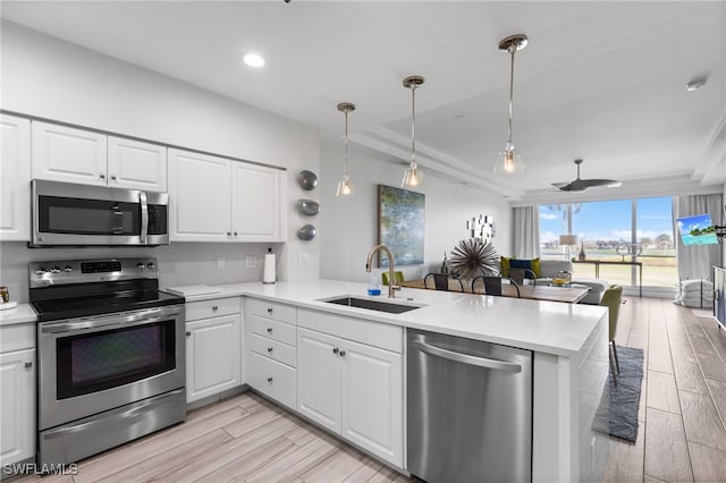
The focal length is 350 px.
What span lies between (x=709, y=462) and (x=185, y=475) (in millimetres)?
2969

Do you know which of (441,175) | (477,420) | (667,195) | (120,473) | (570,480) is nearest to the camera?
(570,480)

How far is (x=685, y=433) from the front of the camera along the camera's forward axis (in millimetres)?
2293

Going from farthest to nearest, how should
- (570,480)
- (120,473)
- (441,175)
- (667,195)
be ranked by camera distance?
(667,195)
(441,175)
(120,473)
(570,480)

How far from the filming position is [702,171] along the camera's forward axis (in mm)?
6305

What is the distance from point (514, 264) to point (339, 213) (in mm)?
4713

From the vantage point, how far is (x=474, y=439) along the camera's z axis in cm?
155

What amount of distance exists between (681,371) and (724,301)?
2057 mm

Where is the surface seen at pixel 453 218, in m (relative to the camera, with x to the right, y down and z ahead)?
(1.89, -0.49, 7.28)

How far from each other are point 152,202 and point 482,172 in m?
6.06

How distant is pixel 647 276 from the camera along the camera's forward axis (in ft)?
26.6

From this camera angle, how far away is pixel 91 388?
79.8 inches

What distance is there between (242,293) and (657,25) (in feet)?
10.6

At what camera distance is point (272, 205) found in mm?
3381

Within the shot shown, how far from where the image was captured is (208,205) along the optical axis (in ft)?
9.49

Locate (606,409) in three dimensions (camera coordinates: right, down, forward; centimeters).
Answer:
(134, 92, 191)

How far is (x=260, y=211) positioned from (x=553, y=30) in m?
2.60

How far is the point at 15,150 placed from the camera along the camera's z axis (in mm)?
2016

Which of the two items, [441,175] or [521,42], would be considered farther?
[441,175]

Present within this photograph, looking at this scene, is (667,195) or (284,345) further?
(667,195)

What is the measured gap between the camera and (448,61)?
241 cm

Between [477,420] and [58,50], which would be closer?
[477,420]

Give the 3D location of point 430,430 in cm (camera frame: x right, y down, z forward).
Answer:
(33, 93, 170)
